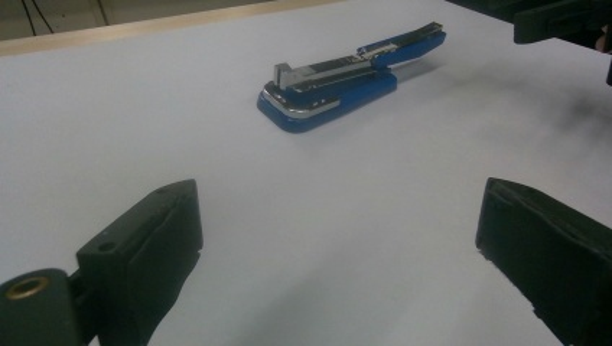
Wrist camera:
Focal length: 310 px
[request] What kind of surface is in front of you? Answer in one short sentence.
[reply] It is a smooth, white tabletop.
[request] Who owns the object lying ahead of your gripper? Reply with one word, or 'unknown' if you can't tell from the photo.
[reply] Unknown
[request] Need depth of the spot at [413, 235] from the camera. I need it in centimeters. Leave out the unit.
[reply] 18
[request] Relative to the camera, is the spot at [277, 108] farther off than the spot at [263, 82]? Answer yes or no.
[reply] no
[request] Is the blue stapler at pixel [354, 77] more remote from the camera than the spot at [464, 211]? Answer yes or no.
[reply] yes
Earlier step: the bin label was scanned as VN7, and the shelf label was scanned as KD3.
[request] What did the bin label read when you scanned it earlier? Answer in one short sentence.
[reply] The bin label read VN7.
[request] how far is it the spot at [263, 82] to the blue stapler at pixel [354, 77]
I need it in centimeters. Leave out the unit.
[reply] 8
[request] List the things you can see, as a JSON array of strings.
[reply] ["blue stapler", "white tabletop", "two dark gripper fingers", "dark object at the top right"]
